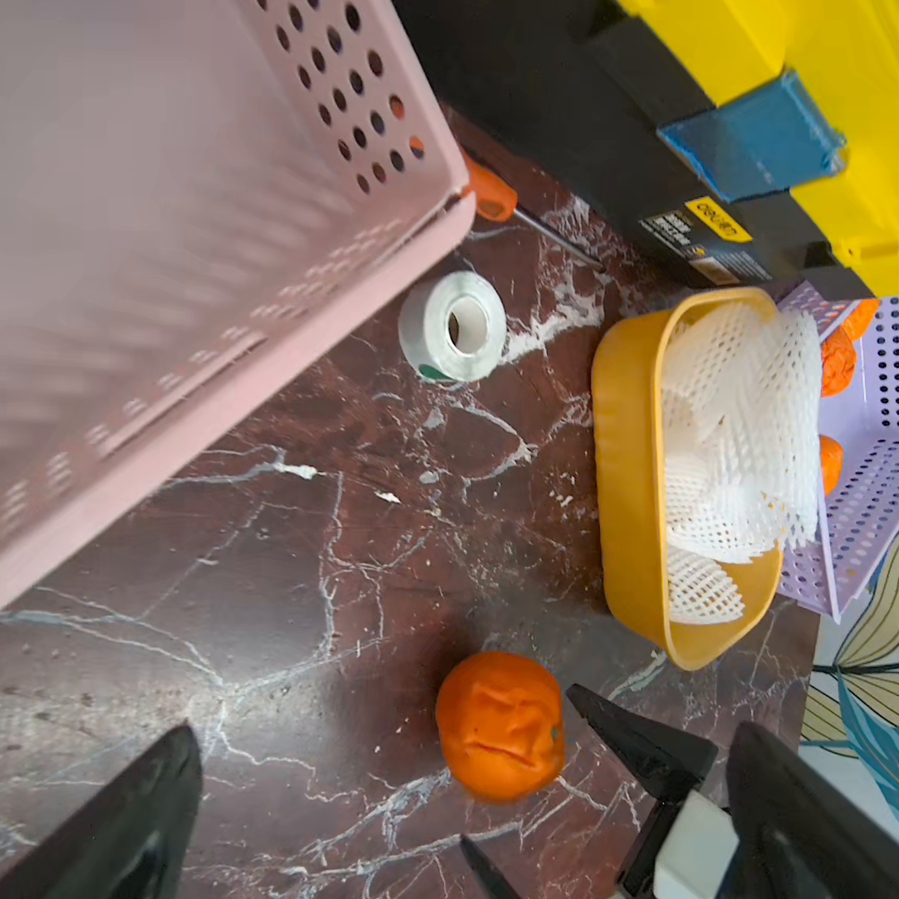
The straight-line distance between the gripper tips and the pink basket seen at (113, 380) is 20 cm.
